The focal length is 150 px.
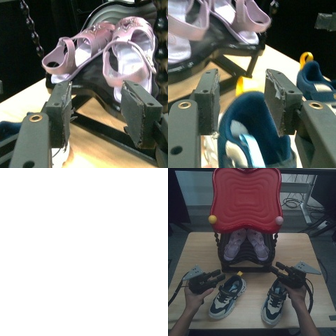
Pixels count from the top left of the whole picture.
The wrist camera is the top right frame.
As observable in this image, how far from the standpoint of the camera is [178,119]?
0.060 m

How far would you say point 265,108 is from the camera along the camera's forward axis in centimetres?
18.2

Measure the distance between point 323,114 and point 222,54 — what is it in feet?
0.688

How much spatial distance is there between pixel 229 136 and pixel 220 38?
17.6 centimetres

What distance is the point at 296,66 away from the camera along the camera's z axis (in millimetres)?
568

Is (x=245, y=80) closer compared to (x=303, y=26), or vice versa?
(x=245, y=80)

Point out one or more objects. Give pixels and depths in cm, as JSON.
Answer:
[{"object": "navy heel collar", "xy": [252, 122], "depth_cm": 18.4}]

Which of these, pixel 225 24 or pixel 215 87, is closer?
pixel 215 87

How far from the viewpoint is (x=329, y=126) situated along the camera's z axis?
0.064 m

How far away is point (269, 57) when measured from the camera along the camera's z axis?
0.562m

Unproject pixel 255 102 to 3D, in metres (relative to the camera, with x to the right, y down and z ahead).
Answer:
(0.003, 0.022, 0.180)

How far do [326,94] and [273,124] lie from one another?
14.9 centimetres

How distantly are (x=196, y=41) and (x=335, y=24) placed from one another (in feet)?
0.690

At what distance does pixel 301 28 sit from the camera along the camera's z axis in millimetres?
1115

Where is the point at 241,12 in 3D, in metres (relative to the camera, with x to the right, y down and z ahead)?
(-0.018, -0.118, 0.249)

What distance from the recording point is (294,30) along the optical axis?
114.1cm

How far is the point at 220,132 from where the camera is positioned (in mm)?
159

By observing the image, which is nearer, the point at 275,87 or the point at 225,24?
the point at 275,87
